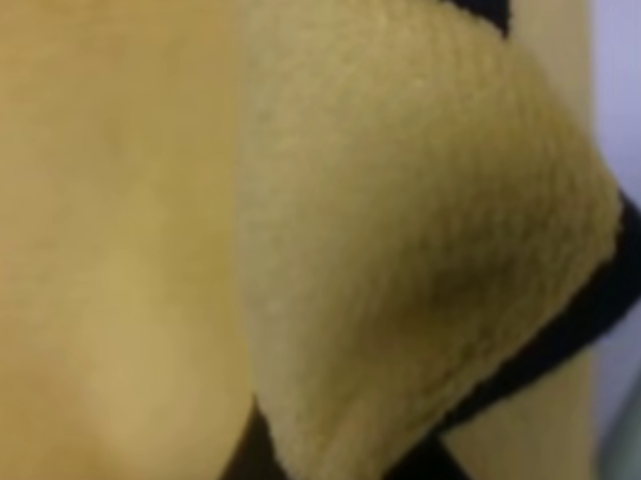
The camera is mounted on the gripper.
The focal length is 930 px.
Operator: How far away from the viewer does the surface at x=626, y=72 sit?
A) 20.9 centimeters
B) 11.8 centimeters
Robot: A)
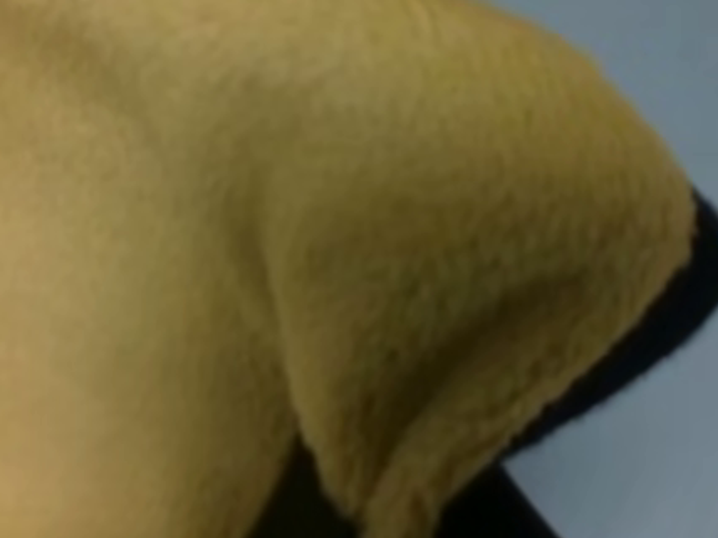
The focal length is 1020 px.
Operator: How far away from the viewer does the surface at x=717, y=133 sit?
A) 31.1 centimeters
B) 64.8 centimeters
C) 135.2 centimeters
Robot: A)
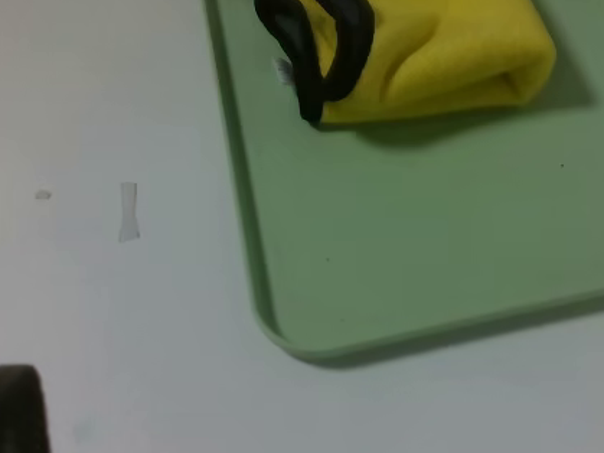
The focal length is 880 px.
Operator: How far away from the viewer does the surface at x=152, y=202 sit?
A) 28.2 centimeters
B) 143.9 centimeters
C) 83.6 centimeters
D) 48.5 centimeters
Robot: D)
